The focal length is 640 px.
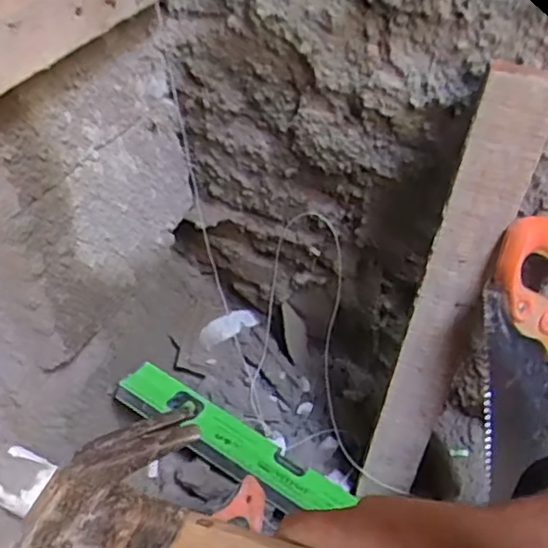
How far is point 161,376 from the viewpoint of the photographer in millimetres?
788

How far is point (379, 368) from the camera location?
2.832 feet

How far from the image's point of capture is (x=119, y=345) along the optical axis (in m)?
0.792

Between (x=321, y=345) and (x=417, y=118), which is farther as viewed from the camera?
(x=321, y=345)

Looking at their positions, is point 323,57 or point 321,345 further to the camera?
point 321,345

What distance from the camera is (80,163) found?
24.95 inches

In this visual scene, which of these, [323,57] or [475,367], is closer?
[323,57]

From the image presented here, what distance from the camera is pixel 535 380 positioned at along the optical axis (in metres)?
0.599

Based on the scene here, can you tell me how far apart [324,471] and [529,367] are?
319 millimetres

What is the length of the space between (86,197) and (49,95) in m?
0.119

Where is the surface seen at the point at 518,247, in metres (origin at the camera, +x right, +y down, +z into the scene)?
(0.204, -0.022, 0.530)

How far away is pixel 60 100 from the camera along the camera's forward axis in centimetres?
58.4

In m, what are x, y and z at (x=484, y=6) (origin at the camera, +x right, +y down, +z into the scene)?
(0.166, -0.211, 0.505)

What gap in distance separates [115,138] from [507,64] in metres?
0.386

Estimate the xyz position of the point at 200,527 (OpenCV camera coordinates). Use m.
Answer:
(-0.032, 0.111, 0.280)

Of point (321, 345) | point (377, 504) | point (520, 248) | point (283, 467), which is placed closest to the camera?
point (377, 504)

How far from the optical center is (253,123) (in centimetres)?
71.4

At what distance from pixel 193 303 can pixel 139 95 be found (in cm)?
32.7

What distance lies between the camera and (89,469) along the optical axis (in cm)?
25.1

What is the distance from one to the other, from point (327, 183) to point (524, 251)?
24.6 centimetres

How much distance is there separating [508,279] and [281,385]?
0.398m

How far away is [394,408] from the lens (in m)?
0.668

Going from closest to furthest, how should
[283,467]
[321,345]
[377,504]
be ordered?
[377,504] → [283,467] → [321,345]
